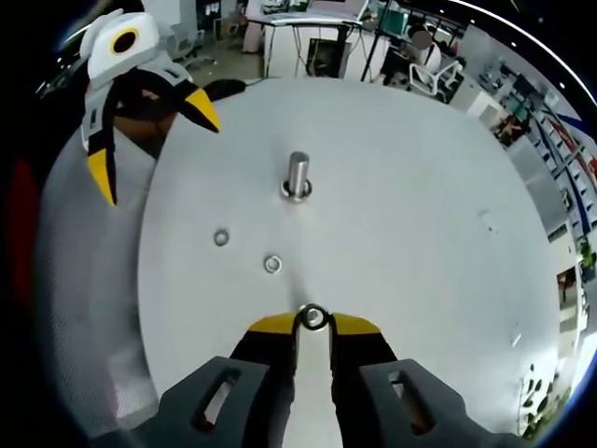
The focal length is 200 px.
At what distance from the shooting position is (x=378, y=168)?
0.279 metres

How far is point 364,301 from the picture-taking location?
0.197 metres

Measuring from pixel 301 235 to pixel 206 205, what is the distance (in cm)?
12.5

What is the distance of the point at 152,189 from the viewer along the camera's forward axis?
225mm

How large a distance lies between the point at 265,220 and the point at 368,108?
1.104ft

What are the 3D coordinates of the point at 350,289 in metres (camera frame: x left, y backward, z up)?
(-0.046, -0.201, -0.066)

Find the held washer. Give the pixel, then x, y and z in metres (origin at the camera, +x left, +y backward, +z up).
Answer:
[314,317], at (-0.005, -0.128, -0.063)

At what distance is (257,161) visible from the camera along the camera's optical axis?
0.851ft

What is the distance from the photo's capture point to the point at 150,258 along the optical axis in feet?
0.611

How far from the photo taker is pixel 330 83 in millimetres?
394

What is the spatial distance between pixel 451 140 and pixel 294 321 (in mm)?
542

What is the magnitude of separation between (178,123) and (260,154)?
0.214 m

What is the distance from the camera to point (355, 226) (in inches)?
9.17

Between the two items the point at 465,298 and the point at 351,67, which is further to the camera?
the point at 351,67

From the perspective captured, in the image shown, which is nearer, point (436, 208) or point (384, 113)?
point (436, 208)

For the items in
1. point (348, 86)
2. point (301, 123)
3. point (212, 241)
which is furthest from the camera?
point (348, 86)

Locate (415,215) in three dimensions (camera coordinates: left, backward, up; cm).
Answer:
(-15.4, -25.2, 1.8)

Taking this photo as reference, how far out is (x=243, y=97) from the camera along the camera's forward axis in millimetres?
335
